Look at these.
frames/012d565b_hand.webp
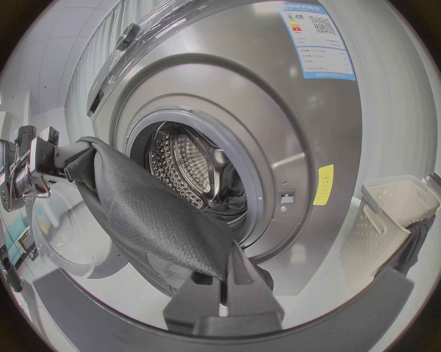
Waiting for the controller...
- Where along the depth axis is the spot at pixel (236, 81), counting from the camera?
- 0.110 metres.
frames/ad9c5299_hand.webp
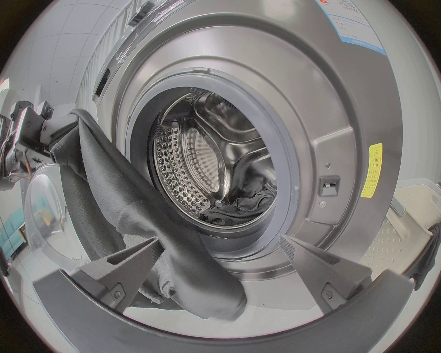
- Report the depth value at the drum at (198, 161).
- 0.507 metres.
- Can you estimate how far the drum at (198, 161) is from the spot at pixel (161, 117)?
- 0.296 metres.
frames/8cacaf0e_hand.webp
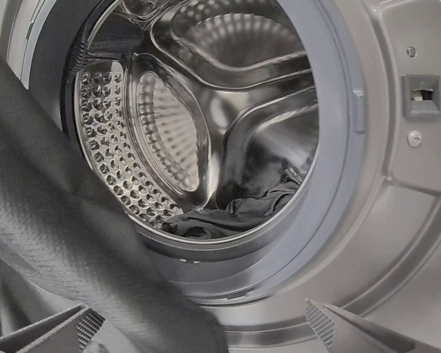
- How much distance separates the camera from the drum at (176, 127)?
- 0.458 metres.
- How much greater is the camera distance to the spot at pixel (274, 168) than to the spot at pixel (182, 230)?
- 0.156 metres.
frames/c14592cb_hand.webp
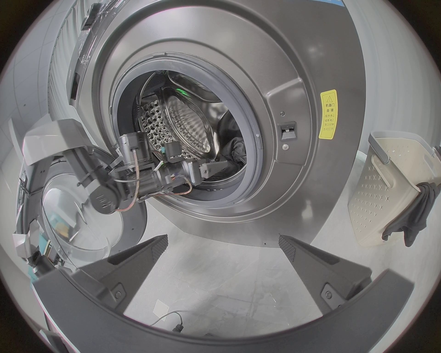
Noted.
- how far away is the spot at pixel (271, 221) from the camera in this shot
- 0.266 metres.
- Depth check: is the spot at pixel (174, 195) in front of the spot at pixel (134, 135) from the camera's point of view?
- No.
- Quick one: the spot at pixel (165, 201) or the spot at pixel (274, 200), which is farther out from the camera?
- The spot at pixel (165, 201).
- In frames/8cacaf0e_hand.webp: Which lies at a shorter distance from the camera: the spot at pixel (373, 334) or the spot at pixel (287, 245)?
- The spot at pixel (373, 334).
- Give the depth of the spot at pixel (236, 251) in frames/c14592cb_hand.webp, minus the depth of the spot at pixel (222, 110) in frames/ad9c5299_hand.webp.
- 0.060 metres.
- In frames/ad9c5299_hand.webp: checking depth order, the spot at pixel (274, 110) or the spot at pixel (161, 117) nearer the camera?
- The spot at pixel (274, 110).
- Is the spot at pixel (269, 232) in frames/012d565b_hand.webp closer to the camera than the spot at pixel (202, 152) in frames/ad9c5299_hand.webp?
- Yes.
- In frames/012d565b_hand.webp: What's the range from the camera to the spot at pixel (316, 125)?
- 0.098 metres.
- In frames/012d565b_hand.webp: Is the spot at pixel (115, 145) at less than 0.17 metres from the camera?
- No.
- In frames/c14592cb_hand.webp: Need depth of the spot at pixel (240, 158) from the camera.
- 0.469 metres.
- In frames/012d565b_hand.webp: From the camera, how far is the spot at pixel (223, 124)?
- 0.138 metres.
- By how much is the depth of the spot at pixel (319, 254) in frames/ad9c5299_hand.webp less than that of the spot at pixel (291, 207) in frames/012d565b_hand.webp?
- 0.096 metres.
